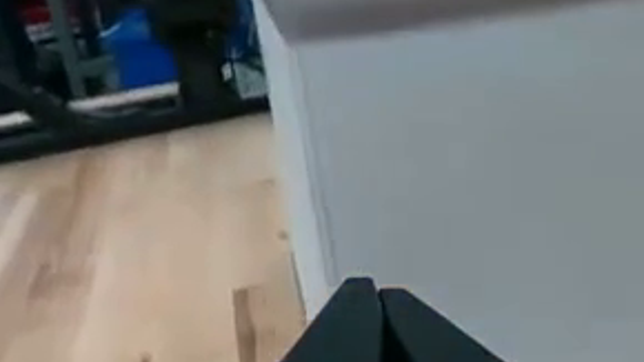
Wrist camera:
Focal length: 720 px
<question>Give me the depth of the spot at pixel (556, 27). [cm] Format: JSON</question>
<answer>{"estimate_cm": 13.7}</answer>
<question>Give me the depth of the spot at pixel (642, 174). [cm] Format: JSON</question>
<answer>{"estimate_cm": 15.2}</answer>
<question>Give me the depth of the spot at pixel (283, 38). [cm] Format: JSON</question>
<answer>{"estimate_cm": 13.6}</answer>
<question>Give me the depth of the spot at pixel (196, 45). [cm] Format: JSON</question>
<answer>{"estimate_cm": 70.6}</answer>
